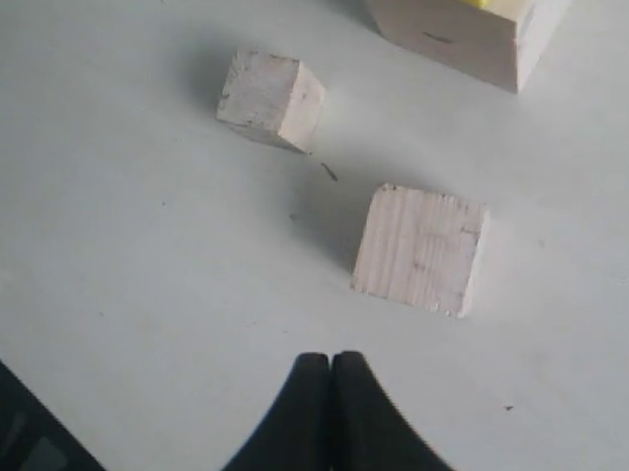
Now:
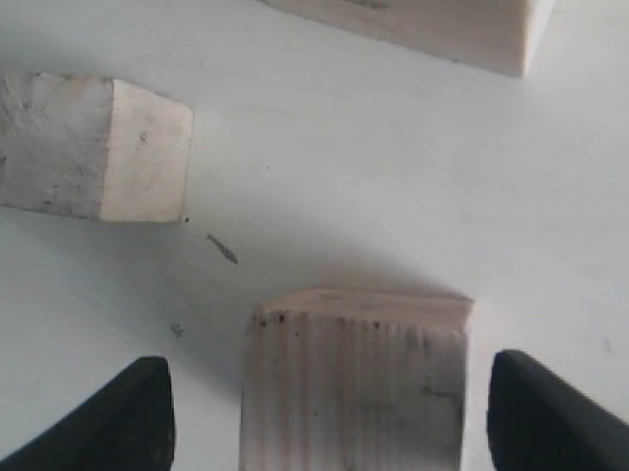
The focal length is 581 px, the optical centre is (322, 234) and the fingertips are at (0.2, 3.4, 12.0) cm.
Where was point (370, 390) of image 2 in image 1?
[434, 227]
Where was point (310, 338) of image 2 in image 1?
[407, 199]
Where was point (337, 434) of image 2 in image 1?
[412, 247]
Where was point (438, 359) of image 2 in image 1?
[470, 216]
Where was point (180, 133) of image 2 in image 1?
[318, 101]
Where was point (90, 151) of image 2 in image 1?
[279, 96]
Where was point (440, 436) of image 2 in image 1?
[465, 252]
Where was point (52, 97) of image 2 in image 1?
[263, 66]
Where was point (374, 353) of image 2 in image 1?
[439, 209]
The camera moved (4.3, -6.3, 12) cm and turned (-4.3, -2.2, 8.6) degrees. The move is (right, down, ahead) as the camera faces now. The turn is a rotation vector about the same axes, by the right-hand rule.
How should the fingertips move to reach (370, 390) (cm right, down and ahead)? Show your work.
Match in image 1: (434, 227)
Lens distortion: small
Corrected for the turn = (434, 227) rotated by (4.3, 2.2, -8.6) degrees = (452, 165)
Parallax in y = 165 − 390 = -225 px
Pixels from centre = 165 − 234 = -69 px
Depth = (focal length × move down − pixels from centre × move ahead) ÷ parallax = (581 × (-6.3) − (-69) × 12) ÷ (-225) = (-3660.3 − (-828)) ÷ (-225) = -2832.3 ÷ (-225) = 12.6 cm
Right of the camera = (x − centre x) × depth ÷ focal length = (370 − 322) × 12.6 ÷ 581 = 1.0 cm
Down from the camera = (y − centre y) × depth ÷ focal length = (390 − 234) × 12.6 ÷ 581 = 3.4 cm
Offset = (right, down, depth) − fingertips = (1.0, 3.4, 12.6) − (0.2, 3.4, 12.0) = (0.8, 0.0, 0.6) cm
Between the fingers? maybe
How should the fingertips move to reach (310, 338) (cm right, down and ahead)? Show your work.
Match in image 1: (407, 199)
Lens distortion: small
Corrected for the turn = (407, 199) rotated by (4.3, 2.2, -8.6) degrees = (421, 141)
Parallax in y = 141 − 338 = -197 px
Pixels from centre = 141 − 234 = -93 px
Depth = (focal length × move down − pixels from centre × move ahead) ÷ parallax = (581 × (-6.3) − (-93) × 12) ÷ (-197) = (-3660.3 − (-1116)) ÷ (-197) = -2544.3 ÷ (-197) = 12.9 cm
Right of the camera = (x − centre x) × depth ÷ focal length = (310 − 322) × 12.9 ÷ 581 = -0.3 cm
Down from the camera = (y − centre y) × depth ÷ focal length = (338 − 234) × 12.9 ÷ 581 = 2.3 cm
Offset = (right, down, depth) − fingertips = (-0.3, 2.3, 12.9) − (0.2, 3.4, 12.0) = (-0.5, -1.1, 0.9) cm
Between the fingers? maybe
